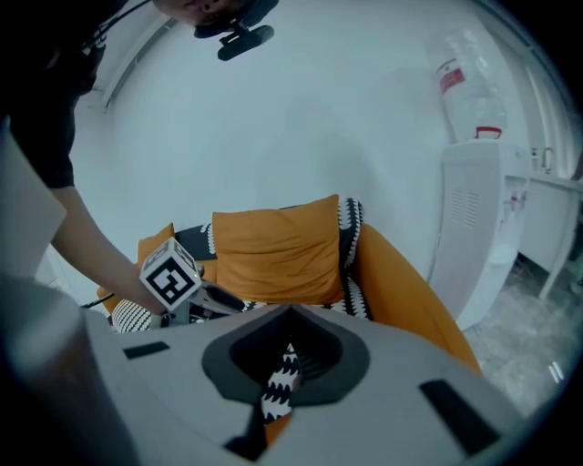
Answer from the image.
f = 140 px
the surface at 274,235 observed depth: 0.448 metres
the surface at 223,252 distance from lens: 0.525 metres
the surface at 411,207 or the surface at 281,287 in front: the surface at 281,287
the surface at 288,212 distance from viewpoint: 0.476 metres
